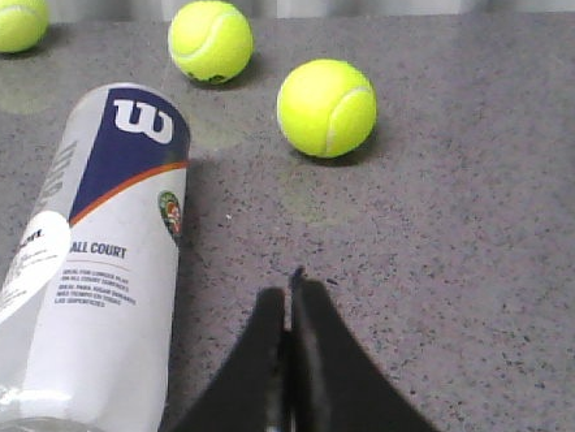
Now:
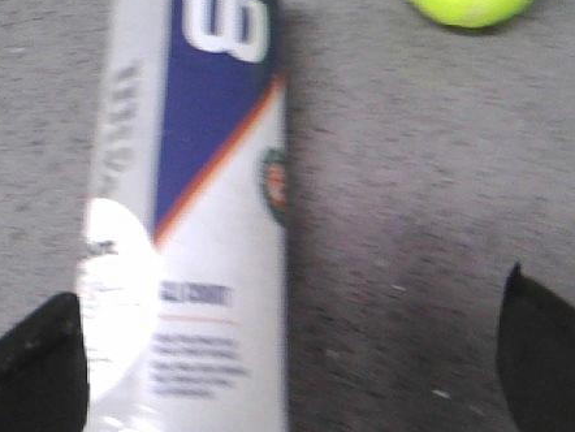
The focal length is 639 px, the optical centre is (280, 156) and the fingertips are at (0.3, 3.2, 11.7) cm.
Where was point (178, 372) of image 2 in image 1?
[79, 290]
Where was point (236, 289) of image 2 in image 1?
[130, 251]
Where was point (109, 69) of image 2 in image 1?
[57, 152]
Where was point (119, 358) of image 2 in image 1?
[33, 287]
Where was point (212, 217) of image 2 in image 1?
[118, 210]
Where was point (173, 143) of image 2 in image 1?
[93, 172]
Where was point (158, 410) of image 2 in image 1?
[59, 311]
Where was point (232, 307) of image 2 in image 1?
[126, 260]
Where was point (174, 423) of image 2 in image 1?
[71, 319]
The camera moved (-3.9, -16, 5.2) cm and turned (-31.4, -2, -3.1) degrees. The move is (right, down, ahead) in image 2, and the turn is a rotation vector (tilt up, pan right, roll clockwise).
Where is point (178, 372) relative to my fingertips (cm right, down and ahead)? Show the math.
Match in image 1: (79, 290)
Lens distortion: small
Without the rotation = (79, 290) rotated by (31.4, 2, 3.1) degrees = (98, -82)
Disparity in y = -82 - 372 = -454 px
Pixels from centre = -82 - 156 = -238 px
Depth = (focal length * move down - pixels from centre * move ahead) / disparity = (639 * (-16) - (-238) * 5.2) / (-454) = (-10224 - (-1237.6)) / (-454) = -8986.4 / (-454) = 19.8 cm
Right of the camera = (x - centre x) * depth / focal length = (178 - 280) * 19.8 / 639 = -3.2 cm
Down from the camera = (y - centre y) * depth / focal length = (372 - 156) * 19.8 / 639 = 6.7 cm
From the fingertips = (right, down, depth) - fingertips = (-3.2, 6.7, 19.8) - (0.3, 3.2, 11.7) = (-3.5, 3.5, 8.1) cm
Is that point where the fingertips would close? no
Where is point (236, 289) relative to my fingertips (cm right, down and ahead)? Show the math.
Match in image 1: (130, 251)
Lens distortion: small
Without the rotation = (130, 251) rotated by (31.4, 2, 3.1) degrees = (148, -122)
Disparity in y = -122 - 289 = -411 px
Pixels from centre = -122 - 156 = -278 px
Depth = (focal length * move down - pixels from centre * move ahead) / disparity = (639 * (-16) - (-278) * 5.2) / (-411) = (-10224 - (-1445.6)) / (-411) = -8778.4 / (-411) = 21.4 cm
Right of the camera = (x - centre x) * depth / focal length = (236 - 280) * 21.4 / 639 = -1.5 cm
Down from the camera = (y - centre y) * depth / focal length = (289 - 156) * 21.4 / 639 = 4.5 cm
From the fingertips = (right, down, depth) - fingertips = (-1.5, 4.5, 21.4) - (0.3, 3.2, 11.7) = (-1.8, 1.3, 9.7) cm
Is that point where the fingertips would close? no
